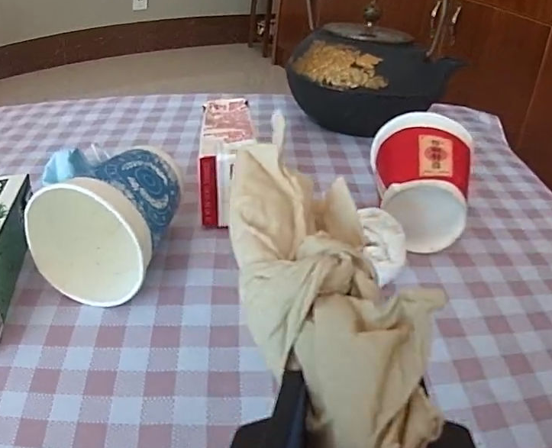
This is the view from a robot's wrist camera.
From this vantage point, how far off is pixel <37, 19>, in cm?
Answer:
approximately 215.6 centimetres
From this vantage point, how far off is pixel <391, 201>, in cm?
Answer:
approximately 26.4 centimetres
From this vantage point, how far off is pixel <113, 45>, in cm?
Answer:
approximately 242.9 centimetres
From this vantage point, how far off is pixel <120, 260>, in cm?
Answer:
approximately 22.0 centimetres
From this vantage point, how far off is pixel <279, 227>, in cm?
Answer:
approximately 15.6 centimetres
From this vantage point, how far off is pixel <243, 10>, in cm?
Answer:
approximately 264.8 centimetres
